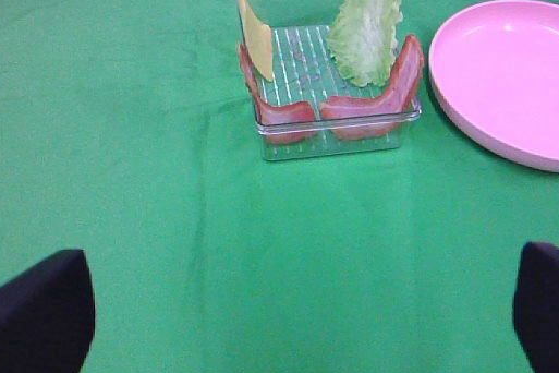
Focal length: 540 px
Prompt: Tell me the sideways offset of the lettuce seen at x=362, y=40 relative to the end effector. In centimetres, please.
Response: right by 6.0 centimetres

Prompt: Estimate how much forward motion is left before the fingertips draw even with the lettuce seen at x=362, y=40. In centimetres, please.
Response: 39.2 centimetres

